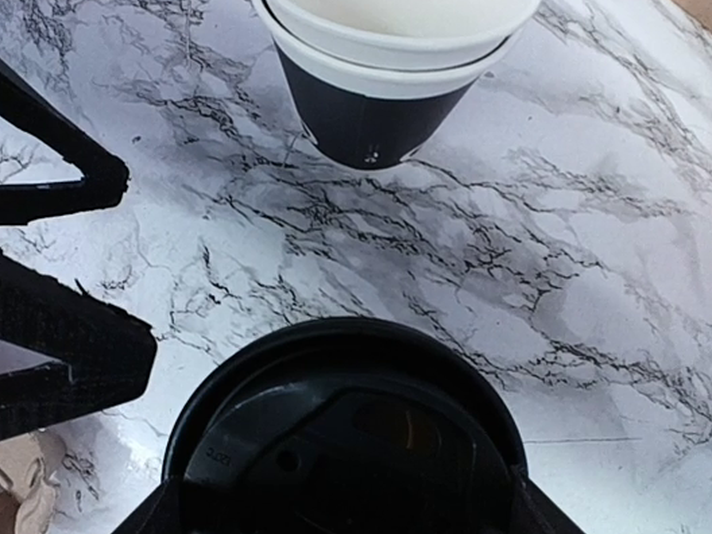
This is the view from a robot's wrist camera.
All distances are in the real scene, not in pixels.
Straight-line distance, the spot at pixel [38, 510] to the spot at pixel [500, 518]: 19.0 centimetres.
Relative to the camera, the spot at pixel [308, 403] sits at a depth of 8.6 centimetres.
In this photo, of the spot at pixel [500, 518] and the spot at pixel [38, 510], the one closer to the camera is the spot at pixel [500, 518].
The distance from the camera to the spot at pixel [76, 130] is 12.4 centimetres.
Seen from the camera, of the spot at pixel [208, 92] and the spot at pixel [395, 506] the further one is the spot at pixel [208, 92].
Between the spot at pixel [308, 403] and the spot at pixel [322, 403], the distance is 0.3 centimetres.
